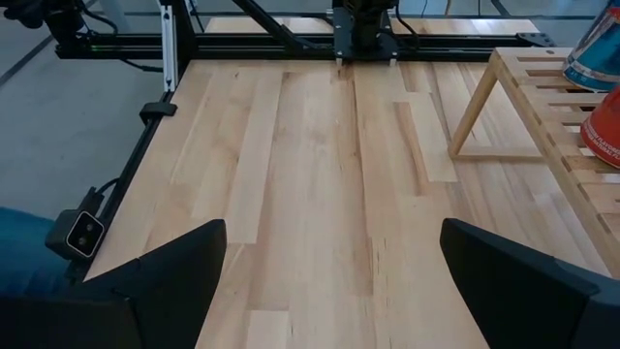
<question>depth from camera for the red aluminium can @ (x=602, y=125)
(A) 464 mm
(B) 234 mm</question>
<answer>B</answer>
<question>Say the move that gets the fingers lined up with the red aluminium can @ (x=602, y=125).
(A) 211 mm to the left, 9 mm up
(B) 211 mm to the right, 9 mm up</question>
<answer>B</answer>
